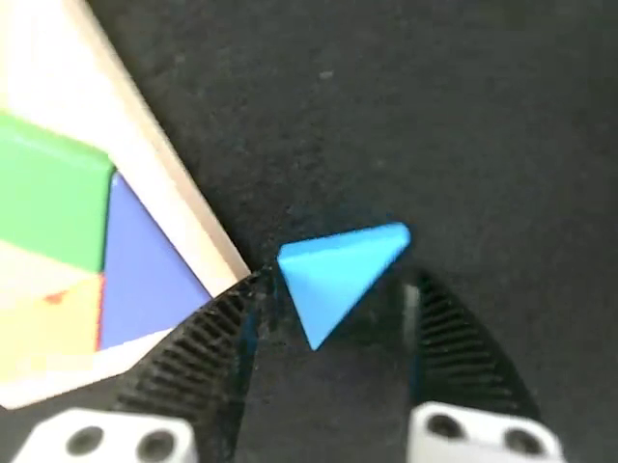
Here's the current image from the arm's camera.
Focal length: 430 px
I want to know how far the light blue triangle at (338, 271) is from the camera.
around 12.1 cm
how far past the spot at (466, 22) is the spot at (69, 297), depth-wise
around 3.5 cm
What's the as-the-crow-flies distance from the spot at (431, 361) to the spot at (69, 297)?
around 10.5 cm
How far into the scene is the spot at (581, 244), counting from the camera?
around 11.7 cm
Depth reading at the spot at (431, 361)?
around 9.4 cm
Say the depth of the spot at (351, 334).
around 14.0 cm
